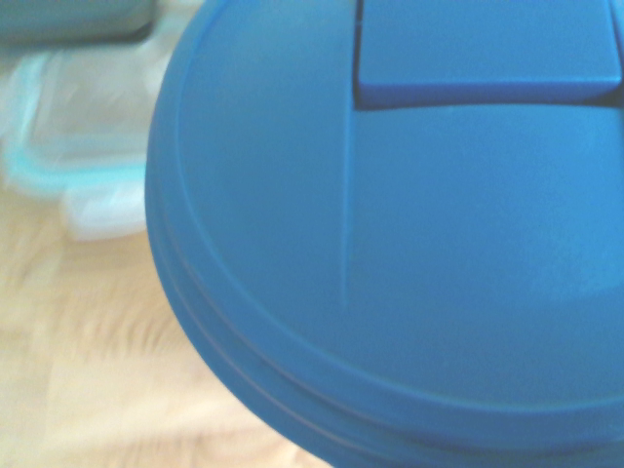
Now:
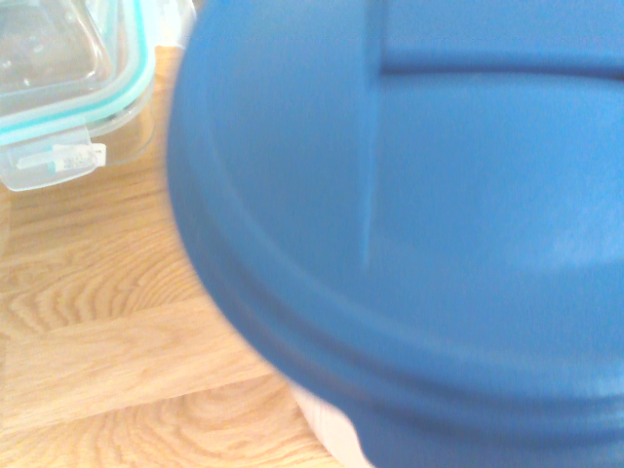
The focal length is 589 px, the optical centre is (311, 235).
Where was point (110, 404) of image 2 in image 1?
[137, 433]
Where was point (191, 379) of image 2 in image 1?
[209, 419]
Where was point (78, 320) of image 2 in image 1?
[115, 352]
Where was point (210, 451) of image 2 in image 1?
out of view
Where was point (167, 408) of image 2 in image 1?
[186, 442]
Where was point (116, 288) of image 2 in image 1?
[150, 327]
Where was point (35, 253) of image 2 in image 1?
[81, 286]
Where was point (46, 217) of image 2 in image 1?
[92, 255]
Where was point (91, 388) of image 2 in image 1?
[121, 417]
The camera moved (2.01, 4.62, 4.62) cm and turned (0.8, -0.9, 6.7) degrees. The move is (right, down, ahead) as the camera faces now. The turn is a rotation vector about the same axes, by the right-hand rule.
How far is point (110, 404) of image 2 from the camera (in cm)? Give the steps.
In image 1: (137, 433)
Lens distortion: small
Corrected for the turn = (137, 433) rotated by (-0.8, 0.9, -6.7) degrees = (171, 460)
Shift in x = 171 - 110 = 61 px
Pixels from centre = 171 - 311 = -140 px
Depth = (focal length · move right - pixels from centre · move ahead) / shift = (589 · 2.01 - (-140) · 4.62) / 61 = (1183.89 - (-646.8)) / 61 = 1830.69 / 61 = 30.0 cm
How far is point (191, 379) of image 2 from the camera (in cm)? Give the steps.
In image 1: (209, 419)
Lens distortion: small
Corrected for the turn = (209, 419) rotated by (-0.8, 0.9, -6.7) degrees = (241, 438)
Shift in y = 438 - 379 = 59 px
Pixels from centre = 438 - 235 = 203 px
Depth = (focal length · move down - pixels from centre · move ahead) / shift = (589 · 4.62 - 203 · 4.62) / 59 = (2721.18 - 937.86) / 59 = 1783.32 / 59 = 30.2 cm
